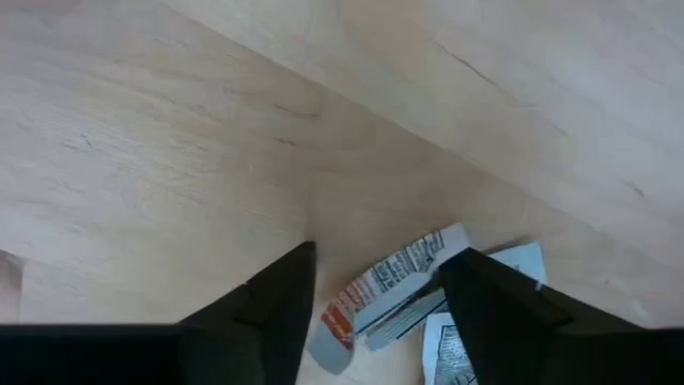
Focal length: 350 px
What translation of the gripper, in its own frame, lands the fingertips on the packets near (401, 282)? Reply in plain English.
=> 0.6 cm to the right, 0.2 cm down and 1.3 cm back in the gripper frame.
